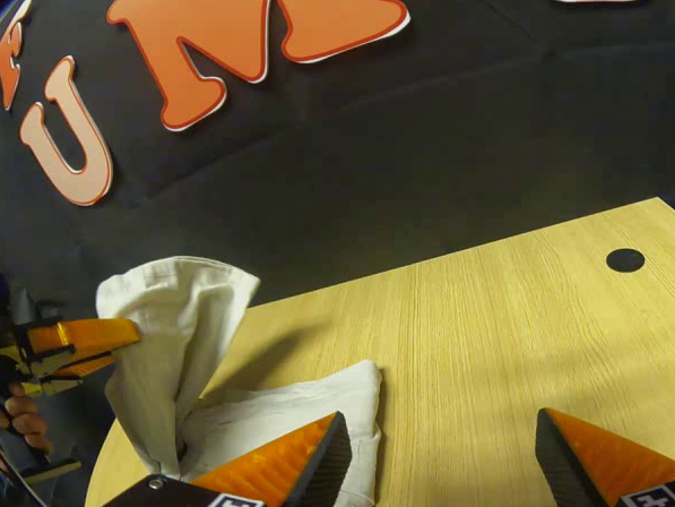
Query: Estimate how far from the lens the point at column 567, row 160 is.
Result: 16.1 inches
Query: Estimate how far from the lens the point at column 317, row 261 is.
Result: 24.7 inches
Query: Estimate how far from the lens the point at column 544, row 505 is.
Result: 7.7 inches
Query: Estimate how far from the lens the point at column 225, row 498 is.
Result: 3.0 inches
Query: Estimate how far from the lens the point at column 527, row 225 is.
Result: 19.9 inches
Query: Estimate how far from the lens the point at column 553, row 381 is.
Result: 11.6 inches
